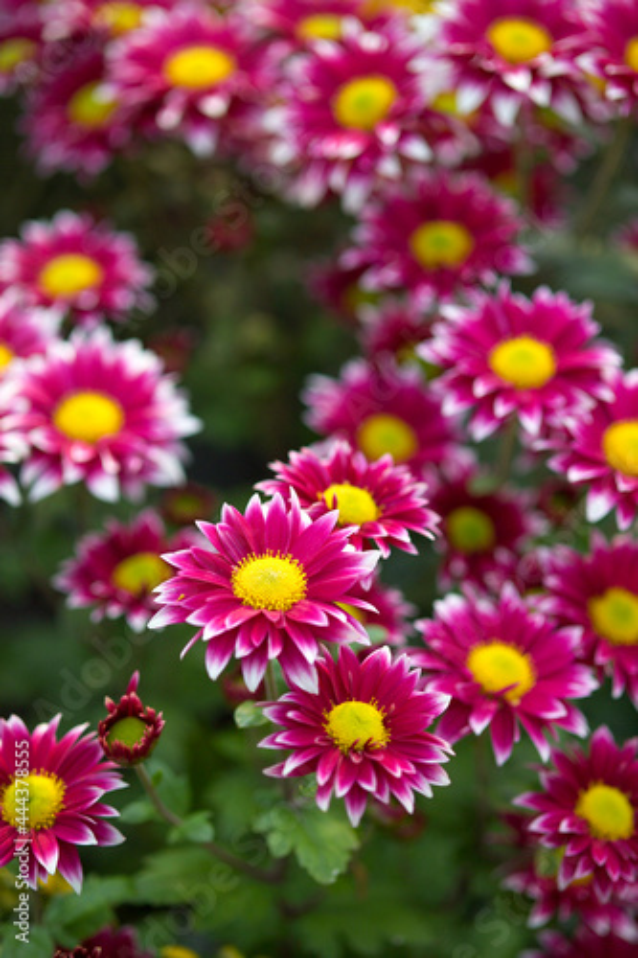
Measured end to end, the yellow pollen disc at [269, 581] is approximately 16 mm.
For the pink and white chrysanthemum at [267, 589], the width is 49 mm.
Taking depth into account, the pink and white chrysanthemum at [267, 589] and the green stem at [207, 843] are 93 mm apart.
